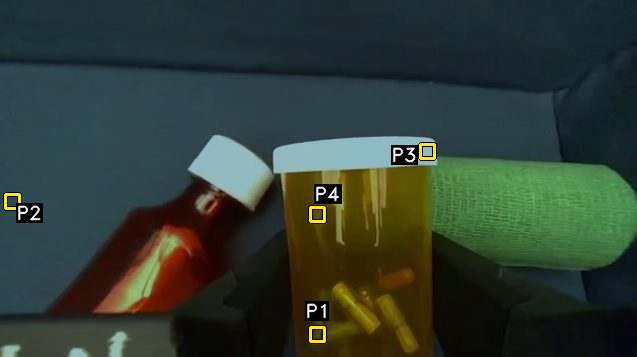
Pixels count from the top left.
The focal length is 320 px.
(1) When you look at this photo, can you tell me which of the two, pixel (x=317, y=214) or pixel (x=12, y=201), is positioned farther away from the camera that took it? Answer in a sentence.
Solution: The farther one is pixel (x=12, y=201).
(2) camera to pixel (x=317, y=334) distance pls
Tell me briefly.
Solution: About 8.2 cm from the camera.
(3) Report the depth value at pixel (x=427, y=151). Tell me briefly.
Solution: Somewhere near 8.1 cm.
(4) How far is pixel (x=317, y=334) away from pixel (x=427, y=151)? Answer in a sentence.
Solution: It comes to 5.4 cm.
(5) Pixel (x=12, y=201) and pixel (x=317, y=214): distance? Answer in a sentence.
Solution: They're about 13.0 cm apart.
